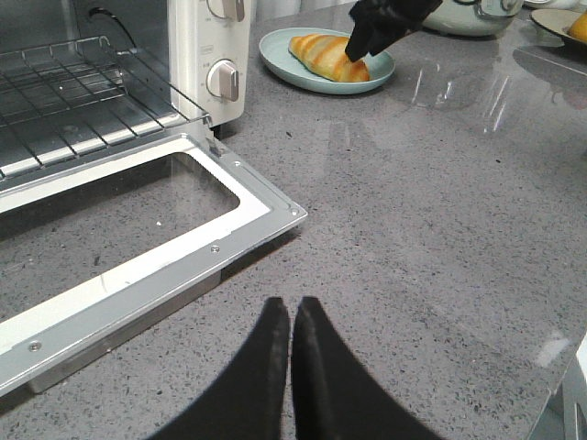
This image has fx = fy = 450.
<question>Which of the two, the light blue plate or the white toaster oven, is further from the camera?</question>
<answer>The light blue plate</answer>
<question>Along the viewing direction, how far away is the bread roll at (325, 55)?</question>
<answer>63.4 cm</answer>
